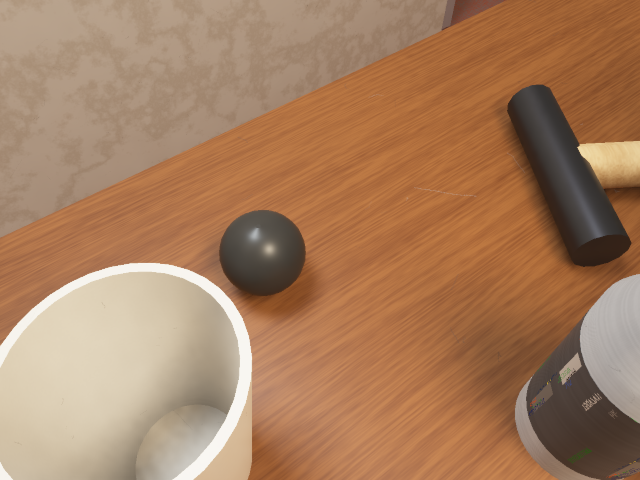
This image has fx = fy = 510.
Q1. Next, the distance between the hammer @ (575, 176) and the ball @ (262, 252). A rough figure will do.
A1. 16 cm

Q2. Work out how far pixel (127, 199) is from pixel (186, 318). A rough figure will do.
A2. 14 cm

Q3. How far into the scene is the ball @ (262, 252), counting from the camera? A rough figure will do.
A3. 22 cm

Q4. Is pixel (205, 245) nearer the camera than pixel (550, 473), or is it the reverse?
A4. pixel (550, 473)

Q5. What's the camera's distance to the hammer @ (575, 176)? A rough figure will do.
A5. 26 cm

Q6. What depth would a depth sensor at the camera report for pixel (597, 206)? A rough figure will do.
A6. 24 cm

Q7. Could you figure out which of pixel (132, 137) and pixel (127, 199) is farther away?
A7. pixel (132, 137)

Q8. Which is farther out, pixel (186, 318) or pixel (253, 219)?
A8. pixel (253, 219)

